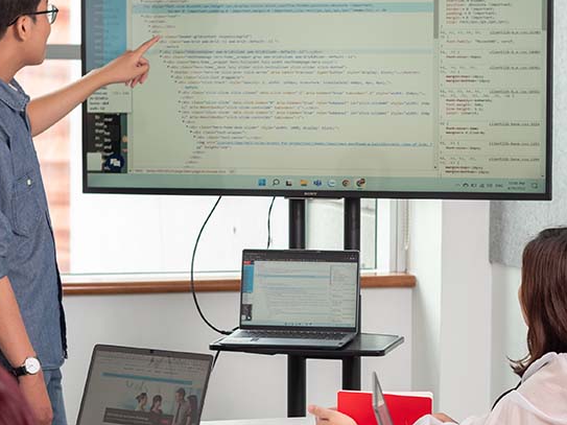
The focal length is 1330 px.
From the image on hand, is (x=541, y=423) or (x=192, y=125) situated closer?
(x=541, y=423)

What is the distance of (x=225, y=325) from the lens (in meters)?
4.21

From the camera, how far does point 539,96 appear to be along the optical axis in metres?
3.32

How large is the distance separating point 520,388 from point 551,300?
169 mm

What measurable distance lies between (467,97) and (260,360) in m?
1.28

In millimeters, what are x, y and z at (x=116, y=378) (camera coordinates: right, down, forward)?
(-307, 306, 2458)

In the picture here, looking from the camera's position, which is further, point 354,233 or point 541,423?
point 354,233

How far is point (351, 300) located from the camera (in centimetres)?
330

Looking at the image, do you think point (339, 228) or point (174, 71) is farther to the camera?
point (339, 228)

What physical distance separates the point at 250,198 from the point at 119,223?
43 centimetres

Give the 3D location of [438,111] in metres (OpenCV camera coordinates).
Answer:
(0.39, -0.26, 3.40)

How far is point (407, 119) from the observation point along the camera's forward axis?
3424mm

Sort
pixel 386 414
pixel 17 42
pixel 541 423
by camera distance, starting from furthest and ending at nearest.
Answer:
pixel 17 42
pixel 541 423
pixel 386 414

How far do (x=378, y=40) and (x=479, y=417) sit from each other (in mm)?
1366

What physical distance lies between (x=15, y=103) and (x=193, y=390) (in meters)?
0.98

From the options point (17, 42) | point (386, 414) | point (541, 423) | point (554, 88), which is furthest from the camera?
point (554, 88)

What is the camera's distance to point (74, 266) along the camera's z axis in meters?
4.23

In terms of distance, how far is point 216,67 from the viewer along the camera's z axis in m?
3.50

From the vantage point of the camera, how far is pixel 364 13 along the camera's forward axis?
3429 mm

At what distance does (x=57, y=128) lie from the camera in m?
4.17

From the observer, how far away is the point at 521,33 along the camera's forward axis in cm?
332

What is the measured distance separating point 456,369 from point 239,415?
2.34ft

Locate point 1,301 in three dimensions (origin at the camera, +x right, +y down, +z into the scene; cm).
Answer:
(-60, 19, 288)
